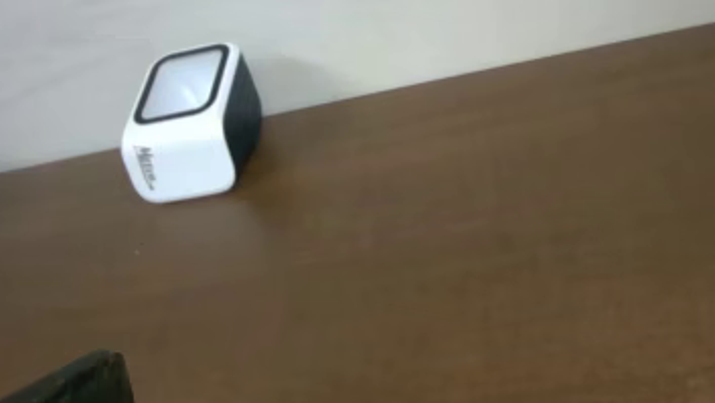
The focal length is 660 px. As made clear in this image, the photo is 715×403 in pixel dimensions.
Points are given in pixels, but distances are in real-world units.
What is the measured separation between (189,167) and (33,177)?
0.829 ft

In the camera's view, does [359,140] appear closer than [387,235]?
No

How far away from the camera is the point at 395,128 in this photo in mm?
559

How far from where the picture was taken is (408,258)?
16.05 inches

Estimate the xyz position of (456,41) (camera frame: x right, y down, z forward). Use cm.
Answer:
(9.3, -14.9, 59.5)

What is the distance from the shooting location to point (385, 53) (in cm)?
61.3

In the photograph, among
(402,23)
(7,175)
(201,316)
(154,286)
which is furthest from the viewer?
(7,175)

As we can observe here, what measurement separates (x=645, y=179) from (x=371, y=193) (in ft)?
0.63

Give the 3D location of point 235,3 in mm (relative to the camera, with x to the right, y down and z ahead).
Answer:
(-109, -182, 607)

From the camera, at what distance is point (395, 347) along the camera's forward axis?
350mm

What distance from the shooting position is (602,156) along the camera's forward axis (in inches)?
16.96

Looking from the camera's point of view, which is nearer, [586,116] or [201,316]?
[201,316]

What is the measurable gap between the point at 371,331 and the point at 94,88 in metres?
0.45

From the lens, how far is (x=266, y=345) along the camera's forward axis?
384mm

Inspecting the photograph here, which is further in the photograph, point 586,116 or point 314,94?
point 314,94

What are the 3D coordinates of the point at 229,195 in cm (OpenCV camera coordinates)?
(-10.0, -0.6, 54.8)

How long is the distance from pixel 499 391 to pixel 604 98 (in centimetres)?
28.4

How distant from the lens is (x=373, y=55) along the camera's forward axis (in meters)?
0.61

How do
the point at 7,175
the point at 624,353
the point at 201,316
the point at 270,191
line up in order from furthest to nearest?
the point at 7,175 → the point at 270,191 → the point at 201,316 → the point at 624,353

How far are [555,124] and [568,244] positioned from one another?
14.3 cm

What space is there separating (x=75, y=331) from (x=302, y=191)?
0.17 meters

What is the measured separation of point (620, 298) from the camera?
32.3 centimetres

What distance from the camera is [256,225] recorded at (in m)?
0.50
